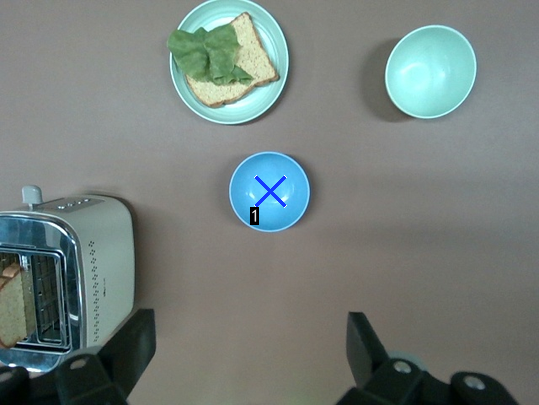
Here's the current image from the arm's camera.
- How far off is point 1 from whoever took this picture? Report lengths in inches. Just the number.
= 23
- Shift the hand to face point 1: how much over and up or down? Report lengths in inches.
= 0 to the right, 2 up
